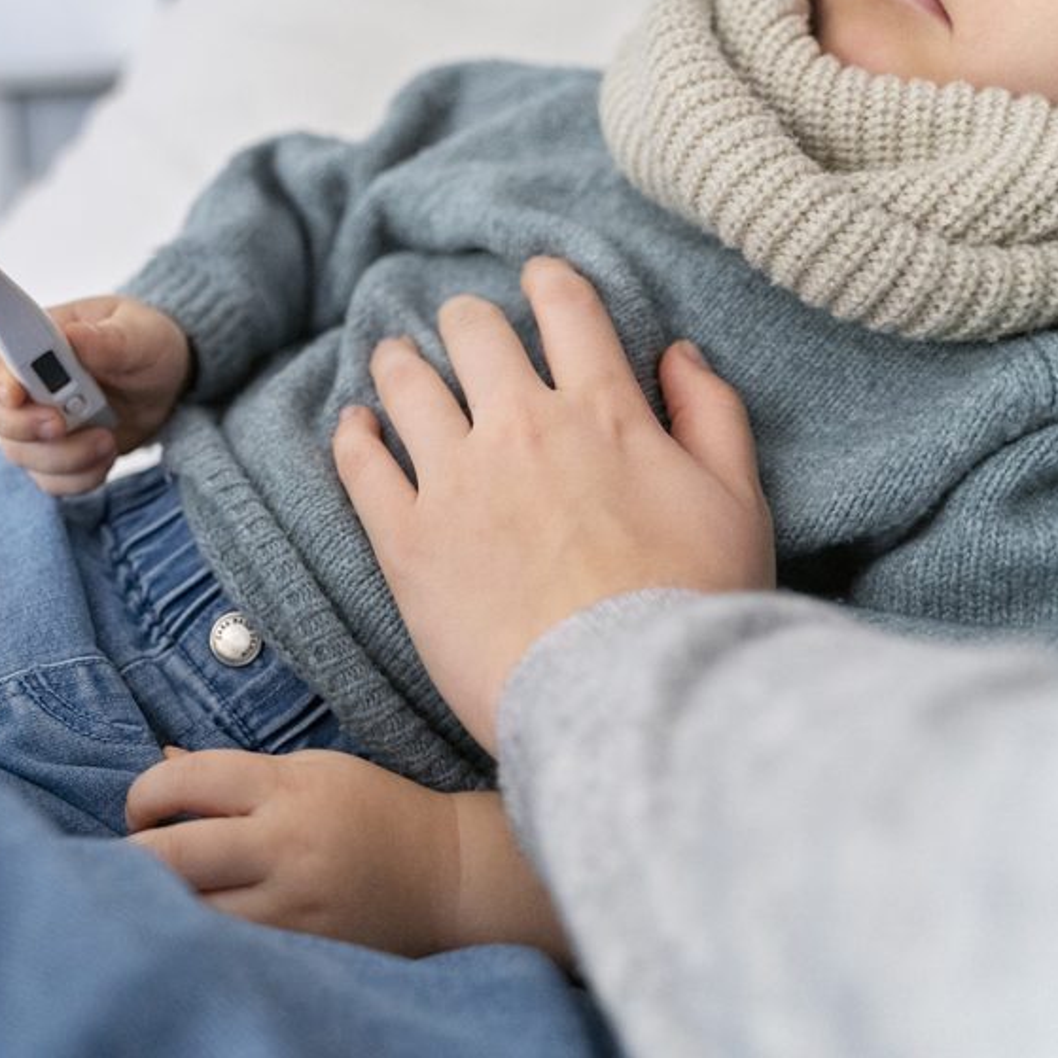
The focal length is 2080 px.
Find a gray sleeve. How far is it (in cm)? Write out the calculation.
Location: (299, 228)
Endpoints: (186, 330), (508, 69)
Apparent size = sqrt((508 - 186)^2 + (330 - 69)^2) = 414 px
Real size ≈ 18.1 cm
Depth = focal length * real size / apparent size = 2080 * 18.1 / 414 = 90.9 cm
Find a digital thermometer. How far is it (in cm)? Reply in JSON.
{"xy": [21, 328], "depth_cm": 75.2}
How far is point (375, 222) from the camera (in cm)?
87.4
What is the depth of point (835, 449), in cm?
73.4
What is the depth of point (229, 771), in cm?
66.5
